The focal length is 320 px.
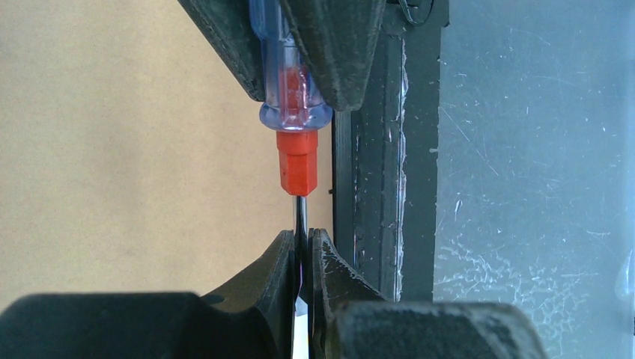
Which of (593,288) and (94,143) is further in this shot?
(593,288)

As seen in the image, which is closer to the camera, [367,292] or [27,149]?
[367,292]

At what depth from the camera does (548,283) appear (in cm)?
43.8

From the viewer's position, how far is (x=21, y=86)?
0.737 feet

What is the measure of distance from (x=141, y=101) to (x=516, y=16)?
0.456m

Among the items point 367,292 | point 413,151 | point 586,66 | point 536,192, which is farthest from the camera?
point 586,66

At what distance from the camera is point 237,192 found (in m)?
0.278

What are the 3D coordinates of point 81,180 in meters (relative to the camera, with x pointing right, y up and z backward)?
(-0.180, 0.002, -0.237)

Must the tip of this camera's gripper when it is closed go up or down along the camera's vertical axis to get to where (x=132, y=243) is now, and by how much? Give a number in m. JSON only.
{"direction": "down", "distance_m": 0.022}

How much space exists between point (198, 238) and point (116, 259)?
0.060m

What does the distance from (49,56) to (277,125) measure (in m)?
0.244

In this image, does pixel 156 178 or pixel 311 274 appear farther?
pixel 156 178

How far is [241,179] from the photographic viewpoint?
0.918 feet

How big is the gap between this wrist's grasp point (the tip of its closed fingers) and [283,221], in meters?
0.148

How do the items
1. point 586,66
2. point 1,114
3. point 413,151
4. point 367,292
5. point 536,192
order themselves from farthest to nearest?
1. point 586,66
2. point 536,192
3. point 413,151
4. point 1,114
5. point 367,292

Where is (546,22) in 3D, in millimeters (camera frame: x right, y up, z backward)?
(308, 221, -437)

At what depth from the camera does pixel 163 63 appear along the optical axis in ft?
0.844

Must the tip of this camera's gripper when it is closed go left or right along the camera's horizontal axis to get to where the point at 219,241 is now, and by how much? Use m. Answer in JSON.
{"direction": "left", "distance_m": 0.079}

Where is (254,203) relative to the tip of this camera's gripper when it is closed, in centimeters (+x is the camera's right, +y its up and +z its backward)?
(-5.2, 0.6, -13.6)

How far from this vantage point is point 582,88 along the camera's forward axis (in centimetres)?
46.4

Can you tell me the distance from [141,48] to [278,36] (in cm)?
22.8

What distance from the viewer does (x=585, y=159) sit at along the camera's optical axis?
0.465m

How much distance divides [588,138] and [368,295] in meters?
0.551

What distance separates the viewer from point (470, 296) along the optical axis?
15.29 inches

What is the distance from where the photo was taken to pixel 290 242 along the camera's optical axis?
0.122 m

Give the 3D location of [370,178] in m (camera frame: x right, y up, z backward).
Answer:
(0.051, 0.005, -0.344)

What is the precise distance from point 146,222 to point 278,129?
0.695 ft
